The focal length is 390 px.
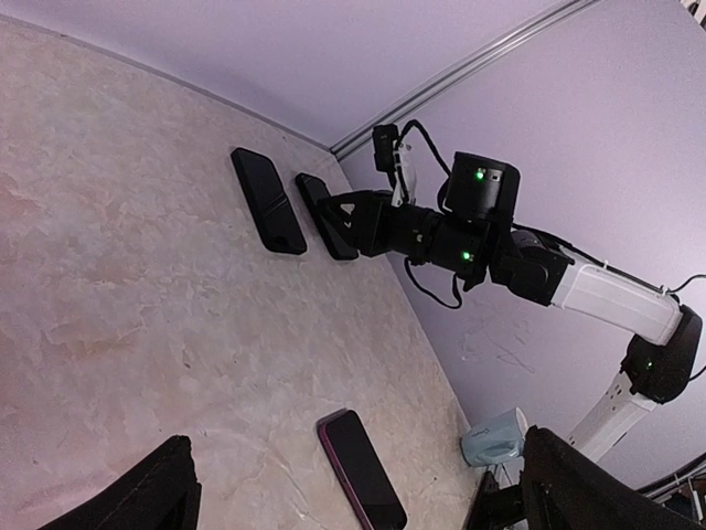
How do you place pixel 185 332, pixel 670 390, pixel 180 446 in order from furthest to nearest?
pixel 670 390
pixel 185 332
pixel 180 446

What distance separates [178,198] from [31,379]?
226 millimetres

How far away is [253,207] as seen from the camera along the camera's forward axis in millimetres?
442

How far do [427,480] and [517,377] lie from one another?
1.191ft

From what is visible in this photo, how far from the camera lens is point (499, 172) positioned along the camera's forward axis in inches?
13.87

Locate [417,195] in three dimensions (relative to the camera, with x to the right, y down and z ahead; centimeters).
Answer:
(13.7, -15.2, 82.8)

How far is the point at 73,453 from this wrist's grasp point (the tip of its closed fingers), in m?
0.18

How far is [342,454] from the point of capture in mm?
347

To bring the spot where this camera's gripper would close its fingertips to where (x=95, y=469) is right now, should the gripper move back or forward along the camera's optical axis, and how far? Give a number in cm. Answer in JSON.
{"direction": "forward", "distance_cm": 7.2}

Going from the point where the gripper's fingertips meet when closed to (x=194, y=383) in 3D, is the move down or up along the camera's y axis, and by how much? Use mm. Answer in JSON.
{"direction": "down", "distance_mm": 36}

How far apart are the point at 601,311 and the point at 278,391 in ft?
1.10

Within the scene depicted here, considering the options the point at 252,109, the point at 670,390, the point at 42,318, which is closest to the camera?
the point at 42,318

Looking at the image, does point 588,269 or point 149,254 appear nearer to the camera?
point 149,254

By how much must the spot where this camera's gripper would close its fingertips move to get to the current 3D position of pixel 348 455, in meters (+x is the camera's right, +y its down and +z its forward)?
(-0.007, 0.134, 0.257)

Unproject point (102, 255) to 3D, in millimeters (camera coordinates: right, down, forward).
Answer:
(-184, -8, 243)

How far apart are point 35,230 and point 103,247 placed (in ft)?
0.18

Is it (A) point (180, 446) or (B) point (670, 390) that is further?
(B) point (670, 390)

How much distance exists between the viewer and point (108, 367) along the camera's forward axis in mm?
209

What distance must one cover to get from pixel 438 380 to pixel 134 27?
0.72 metres

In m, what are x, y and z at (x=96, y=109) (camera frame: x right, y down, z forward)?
(-0.244, -0.147, 0.292)

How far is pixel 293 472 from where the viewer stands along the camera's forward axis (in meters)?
0.29

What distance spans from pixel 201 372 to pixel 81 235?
0.14 m

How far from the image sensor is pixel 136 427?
20.4 centimetres

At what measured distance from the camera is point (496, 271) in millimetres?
375

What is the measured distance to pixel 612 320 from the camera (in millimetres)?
353

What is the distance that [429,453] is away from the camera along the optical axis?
505 millimetres

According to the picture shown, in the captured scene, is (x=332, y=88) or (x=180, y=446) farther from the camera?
(x=332, y=88)
